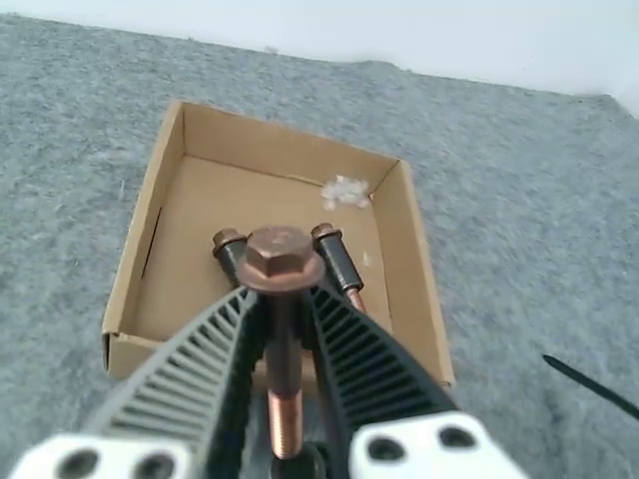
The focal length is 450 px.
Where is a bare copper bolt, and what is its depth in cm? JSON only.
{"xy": [326, 237], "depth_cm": 26.9}
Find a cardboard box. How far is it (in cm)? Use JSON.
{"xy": [225, 170], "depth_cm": 29.6}
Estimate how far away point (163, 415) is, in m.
0.08
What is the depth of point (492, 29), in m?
0.48
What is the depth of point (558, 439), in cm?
26.0
